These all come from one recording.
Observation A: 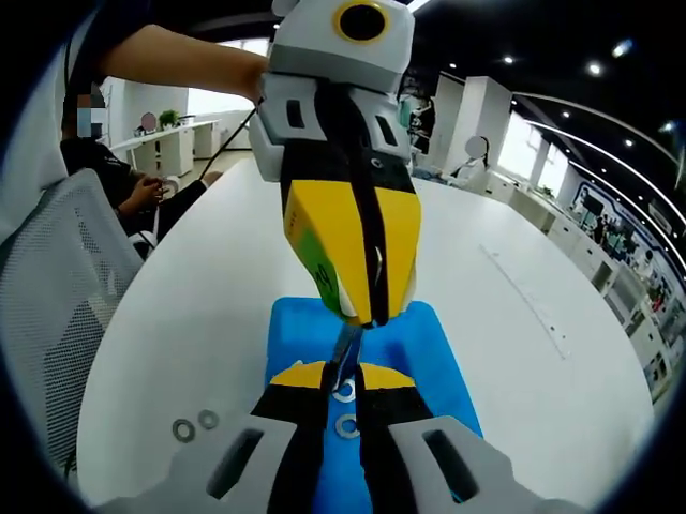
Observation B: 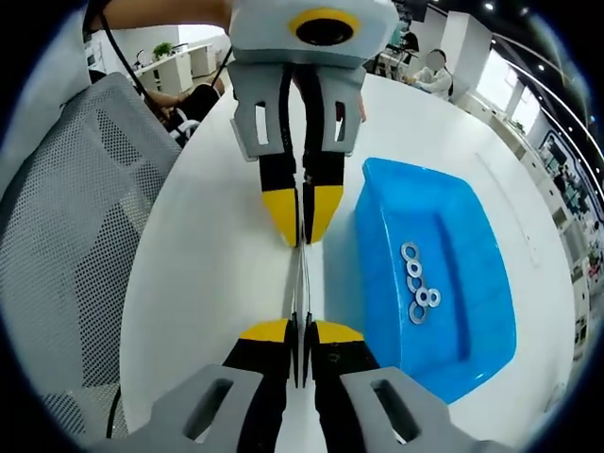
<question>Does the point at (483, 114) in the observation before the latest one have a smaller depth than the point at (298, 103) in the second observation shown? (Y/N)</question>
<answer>N</answer>
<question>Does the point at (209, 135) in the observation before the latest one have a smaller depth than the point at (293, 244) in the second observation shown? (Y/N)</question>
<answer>N</answer>
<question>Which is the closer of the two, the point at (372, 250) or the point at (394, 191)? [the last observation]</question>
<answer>the point at (372, 250)</answer>
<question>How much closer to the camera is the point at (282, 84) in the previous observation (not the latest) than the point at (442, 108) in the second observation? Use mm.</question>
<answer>381 mm</answer>
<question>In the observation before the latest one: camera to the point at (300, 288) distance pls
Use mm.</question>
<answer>237 mm</answer>
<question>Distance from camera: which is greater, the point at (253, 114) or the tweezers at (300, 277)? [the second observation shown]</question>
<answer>the tweezers at (300, 277)</answer>
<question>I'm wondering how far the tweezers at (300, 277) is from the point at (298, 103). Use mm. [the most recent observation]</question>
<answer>298 mm</answer>
